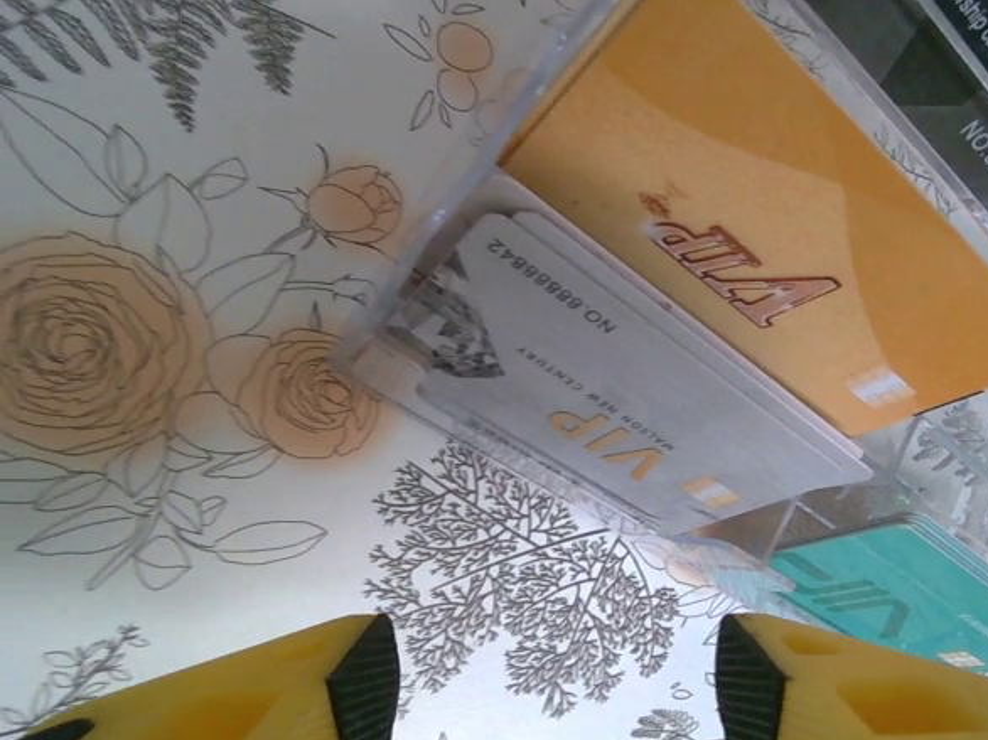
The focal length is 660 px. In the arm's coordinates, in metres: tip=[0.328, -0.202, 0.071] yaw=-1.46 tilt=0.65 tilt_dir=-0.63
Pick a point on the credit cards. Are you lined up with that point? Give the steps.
Credit cards: pixel (759, 235)
Going straight down, the gripper lands at: (439, 565)
Offset right in the picture ~ 0.030 m
Offset up in the picture ~ 0.059 m
Picture right, in the arm's axes = (cos(yaw), sin(yaw)) = (cos(-1.46), sin(-1.46)) = (0.111, -0.994)
Picture up, in the arm's axes = (-sin(yaw), cos(yaw)) = (0.994, 0.111)
Move = offset right * picture right + offset up * picture up = 0.030 * (0.111, -0.994) + 0.059 * (0.994, 0.111) = (0.062, -0.023) m
New position = tip + move = (0.328, -0.202) + (0.062, -0.023) = (0.390, -0.225) m
Distance to move = sqrt(0.062**2 + (-0.023)**2) = 0.066 m
Lined up (within 0.02 m)? 0.066 >= 0.02, so no
